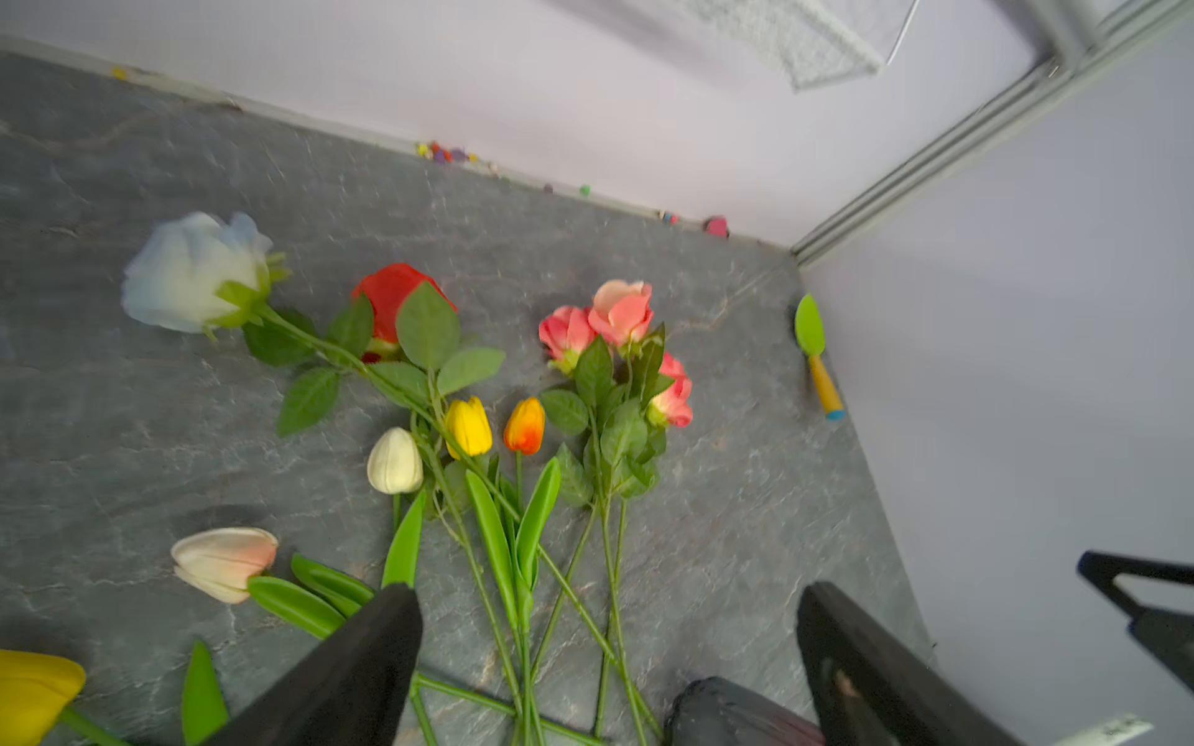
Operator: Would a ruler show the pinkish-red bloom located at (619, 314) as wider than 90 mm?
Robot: no
